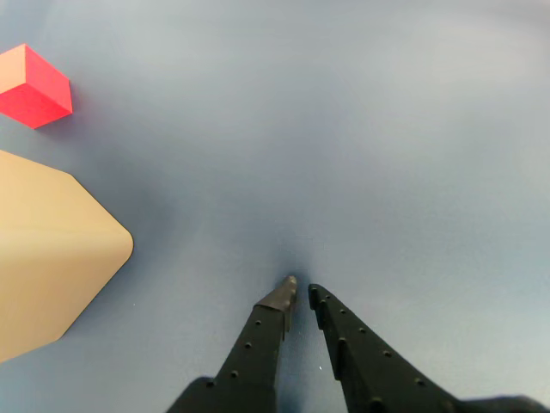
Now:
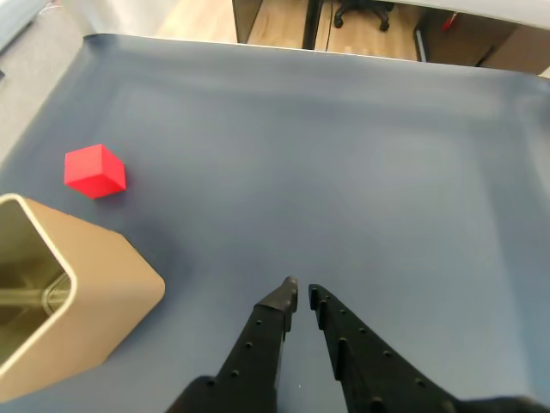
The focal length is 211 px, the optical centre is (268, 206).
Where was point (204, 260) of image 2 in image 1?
[184, 209]
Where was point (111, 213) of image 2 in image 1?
[56, 147]
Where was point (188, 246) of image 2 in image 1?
[162, 191]
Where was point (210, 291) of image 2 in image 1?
[193, 249]
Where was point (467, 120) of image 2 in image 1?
out of view
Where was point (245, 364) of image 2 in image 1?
on the gripper
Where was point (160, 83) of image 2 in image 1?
out of view
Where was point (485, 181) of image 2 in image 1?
out of view
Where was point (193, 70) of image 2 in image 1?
out of view
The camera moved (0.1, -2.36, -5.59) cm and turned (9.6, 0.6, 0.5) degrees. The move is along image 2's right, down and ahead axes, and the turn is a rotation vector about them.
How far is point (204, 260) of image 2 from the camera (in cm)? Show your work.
In image 1: (184, 209)
Lens distortion: small
Without the rotation = (184, 209) rotated by (-9.6, -0.6, -0.5) degrees = (180, 246)
Disparity in x = 180 - 204 = -24 px
Pixels from centre = 180 - 268 = -88 px
Depth = (focal length · move right - pixels from centre · move ahead) / disparity = (211 · 0.1 - (-88) · (-5.59)) / (-24) = (21.1 - 491.92) / (-24) = -470.82 / (-24) = 19.6 cm
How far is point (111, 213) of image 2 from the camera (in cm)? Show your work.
In image 1: (56, 147)
Lens distortion: small
Without the rotation = (56, 147) rotated by (-9.6, -0.6, -0.5) degrees = (58, 185)
Disparity in x = 58 - 111 = -53 px
Pixels from centre = 58 - 268 = -210 px
Depth = (focal length · move right - pixels from centre · move ahead) / disparity = (211 · 0.1 - (-210) · (-5.59)) / (-53) = (21.1 - 1173.9) / (-53) = -1152.8 / (-53) = 21.8 cm
